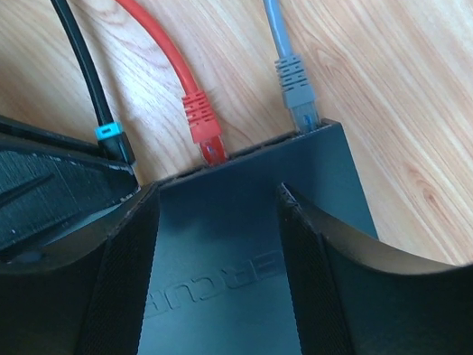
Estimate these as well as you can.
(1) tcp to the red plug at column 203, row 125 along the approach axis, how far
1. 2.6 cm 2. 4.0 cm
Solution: 1. 2.6 cm
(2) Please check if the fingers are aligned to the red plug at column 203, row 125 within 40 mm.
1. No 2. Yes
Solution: 2. Yes
